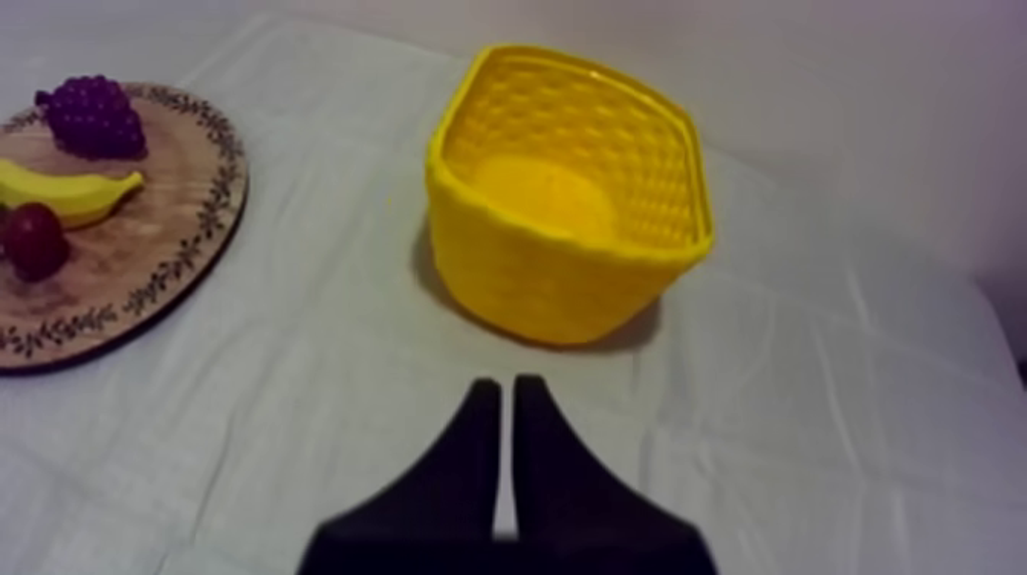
Question: The yellow basket width (cm)? A rough figure will do. Say it as you would aloud.
Answer: Sixteen centimetres.

Question: Tell me the distance from the camera to the yellow basket. (Unit: cm) A rough figure will do. Say it as you would aloud.
Answer: Thirty-one centimetres.

